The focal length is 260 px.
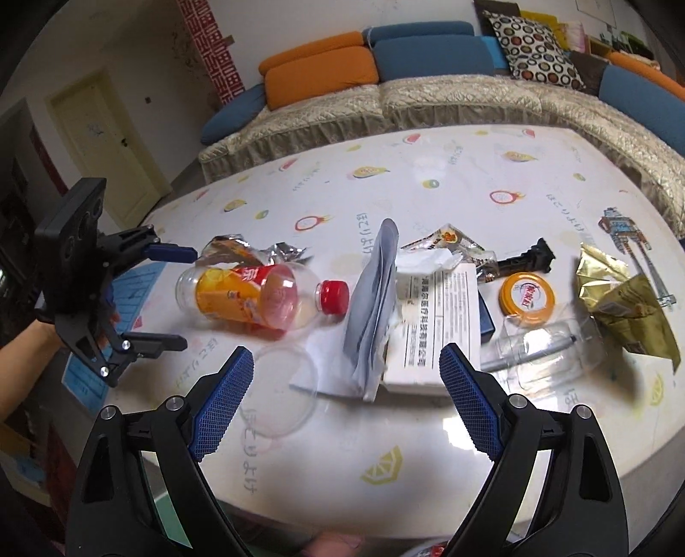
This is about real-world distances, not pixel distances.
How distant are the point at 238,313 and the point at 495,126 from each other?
0.644 metres

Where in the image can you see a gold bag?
[621, 309]

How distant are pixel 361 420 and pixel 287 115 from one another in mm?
1373

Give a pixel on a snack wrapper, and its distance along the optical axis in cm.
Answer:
[450, 240], 24.4 cm

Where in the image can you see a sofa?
(428,103)

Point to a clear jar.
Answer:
(552, 347)

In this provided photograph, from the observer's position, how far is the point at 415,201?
351 mm

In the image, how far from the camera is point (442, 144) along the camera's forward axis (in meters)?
0.451

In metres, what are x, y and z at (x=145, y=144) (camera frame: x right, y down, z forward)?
(-2.303, -1.560, 2.075)

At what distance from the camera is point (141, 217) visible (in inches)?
90.25

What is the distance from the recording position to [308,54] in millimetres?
1269

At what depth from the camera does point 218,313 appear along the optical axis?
26.1 centimetres

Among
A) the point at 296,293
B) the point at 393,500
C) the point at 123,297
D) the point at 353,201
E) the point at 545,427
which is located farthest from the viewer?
the point at 123,297

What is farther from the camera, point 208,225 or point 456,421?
point 208,225

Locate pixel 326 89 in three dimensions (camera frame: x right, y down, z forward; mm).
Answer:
(-122, -1187, 1335)

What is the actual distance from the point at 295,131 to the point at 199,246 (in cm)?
85.9

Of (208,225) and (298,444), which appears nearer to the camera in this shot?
(298,444)

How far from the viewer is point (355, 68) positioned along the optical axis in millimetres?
1252

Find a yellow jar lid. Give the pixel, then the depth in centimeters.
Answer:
(527, 296), 20.4 centimeters

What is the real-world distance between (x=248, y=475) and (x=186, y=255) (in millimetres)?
218

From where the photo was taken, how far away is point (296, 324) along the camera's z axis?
25.0 centimetres

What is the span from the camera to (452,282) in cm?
17.6

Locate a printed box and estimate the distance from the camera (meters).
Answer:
[441, 321], 0.164 meters
